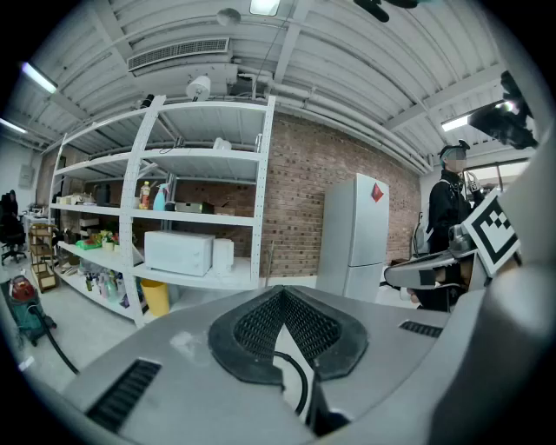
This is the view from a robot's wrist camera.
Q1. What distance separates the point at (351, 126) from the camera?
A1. Approximately 144.7 cm.

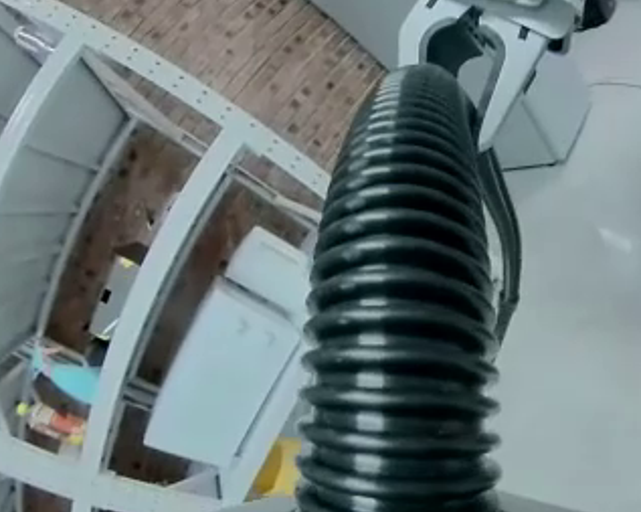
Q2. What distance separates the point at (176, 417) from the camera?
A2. Approximately 68.4 cm.

